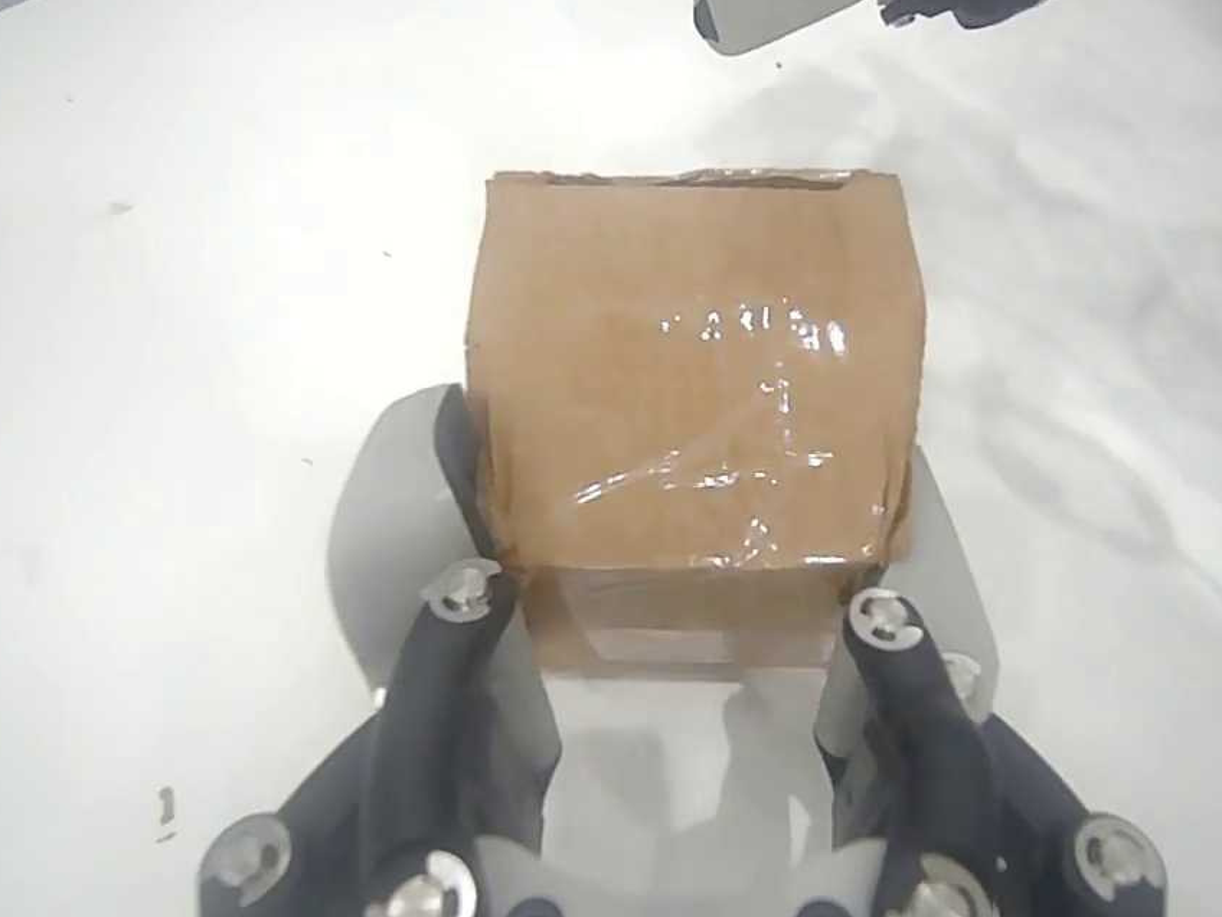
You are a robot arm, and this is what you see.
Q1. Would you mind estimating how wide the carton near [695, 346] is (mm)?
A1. 70 millimeters, roughly.

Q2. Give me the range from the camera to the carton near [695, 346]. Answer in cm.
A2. About 11.2 centimeters.

